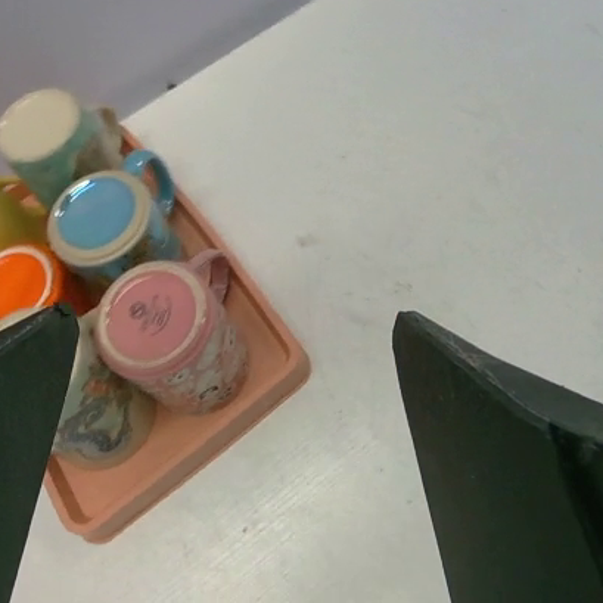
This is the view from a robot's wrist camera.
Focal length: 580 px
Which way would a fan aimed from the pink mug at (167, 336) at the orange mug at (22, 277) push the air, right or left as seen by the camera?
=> Left.
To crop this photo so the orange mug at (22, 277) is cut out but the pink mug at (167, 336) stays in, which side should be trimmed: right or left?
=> Left.
